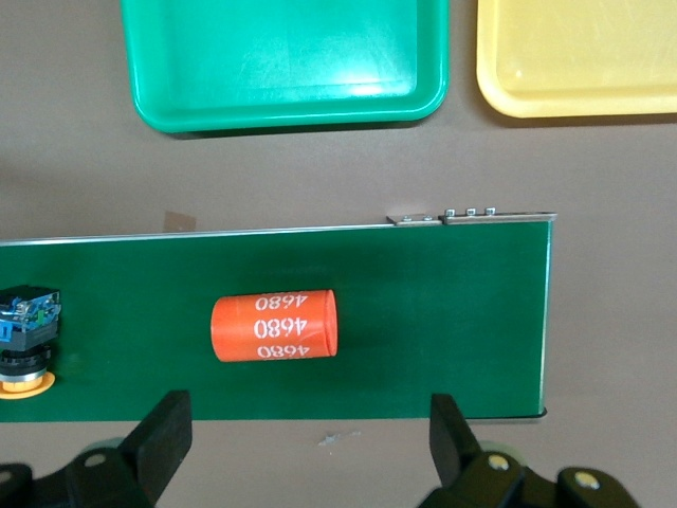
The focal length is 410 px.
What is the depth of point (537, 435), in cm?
38.7
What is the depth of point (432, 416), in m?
0.141
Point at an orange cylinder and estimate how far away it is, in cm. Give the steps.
Pixel: (275, 326)
Endpoints: (272, 294), (276, 359)
Span in the image = sqrt((276 - 272)**2 + (359 - 294)**2) = 65 px
Actual span ~ 4.1 cm
Distance from the camera = focal length * actual span / span in the image = 410 * 4.1 / 65 = 25.9 cm
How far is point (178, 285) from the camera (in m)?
0.306
